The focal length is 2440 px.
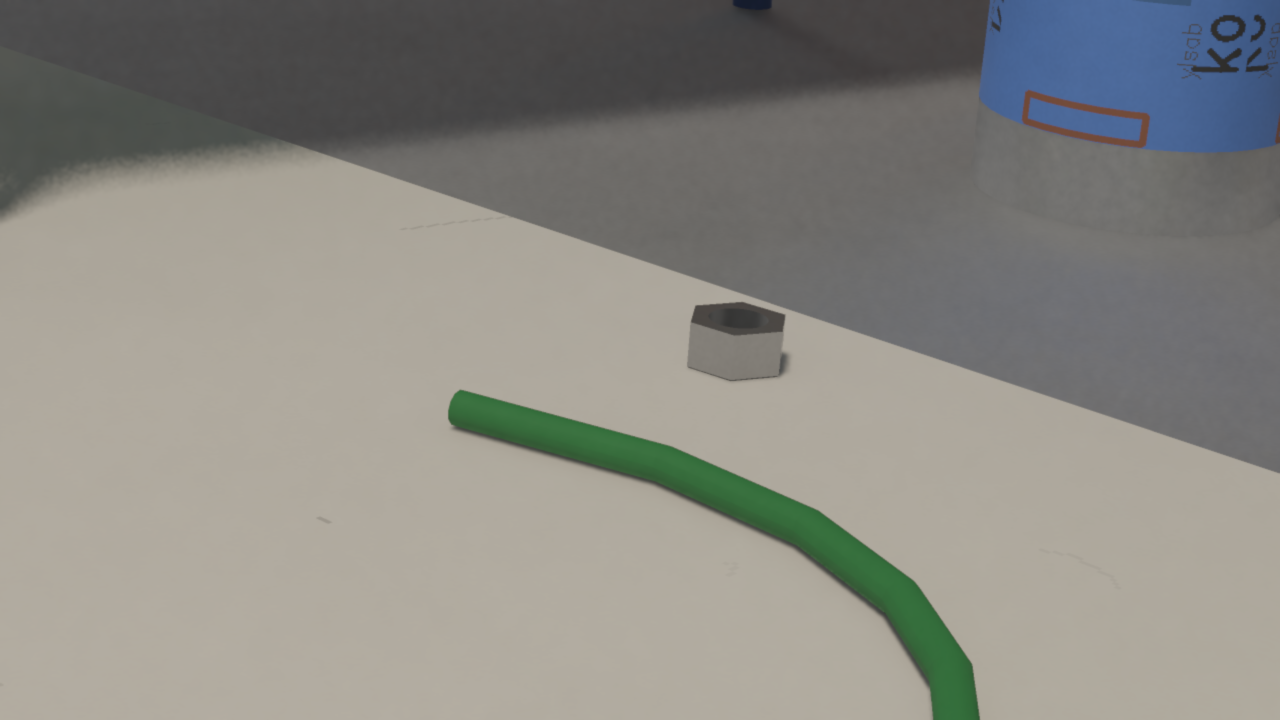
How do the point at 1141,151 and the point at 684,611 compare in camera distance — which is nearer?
the point at 684,611

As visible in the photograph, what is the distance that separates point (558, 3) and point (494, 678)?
1.092 feet

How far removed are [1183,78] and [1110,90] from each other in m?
0.012

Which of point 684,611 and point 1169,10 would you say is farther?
point 1169,10

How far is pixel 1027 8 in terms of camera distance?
1.376ft

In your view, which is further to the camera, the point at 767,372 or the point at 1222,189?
the point at 1222,189

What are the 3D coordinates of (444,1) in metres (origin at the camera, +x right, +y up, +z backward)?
(-0.045, 0.082, -0.556)

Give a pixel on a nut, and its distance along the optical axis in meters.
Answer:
(736, 341), 0.334 meters

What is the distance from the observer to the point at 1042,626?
0.270 meters

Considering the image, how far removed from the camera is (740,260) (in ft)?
1.279

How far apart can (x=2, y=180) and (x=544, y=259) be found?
0.305 ft

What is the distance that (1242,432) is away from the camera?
1.093 ft

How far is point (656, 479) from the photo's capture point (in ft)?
0.981

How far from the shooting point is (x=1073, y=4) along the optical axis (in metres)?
0.412

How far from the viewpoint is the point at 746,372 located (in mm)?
336

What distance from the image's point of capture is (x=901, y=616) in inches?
10.32

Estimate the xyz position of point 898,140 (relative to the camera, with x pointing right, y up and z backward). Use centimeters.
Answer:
(5.0, 4.2, -46.7)

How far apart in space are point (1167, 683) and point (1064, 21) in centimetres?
18.0
